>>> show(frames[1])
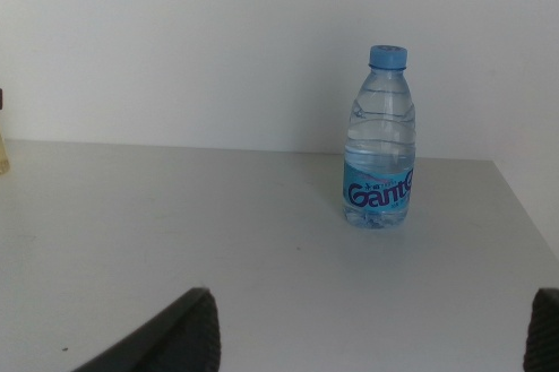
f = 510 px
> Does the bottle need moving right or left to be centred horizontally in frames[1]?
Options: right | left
left
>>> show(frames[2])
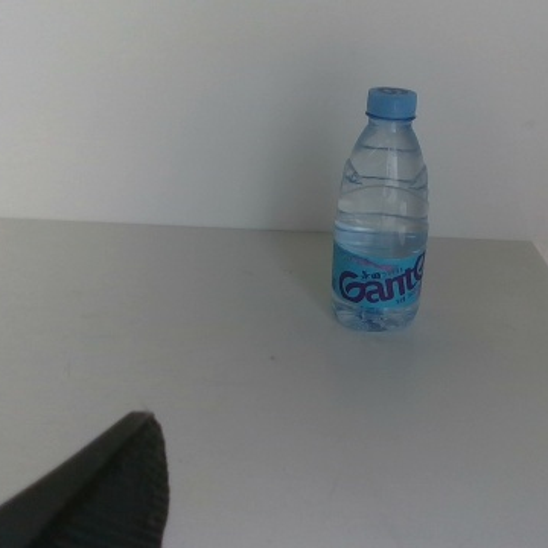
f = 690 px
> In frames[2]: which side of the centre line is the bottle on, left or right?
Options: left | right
right
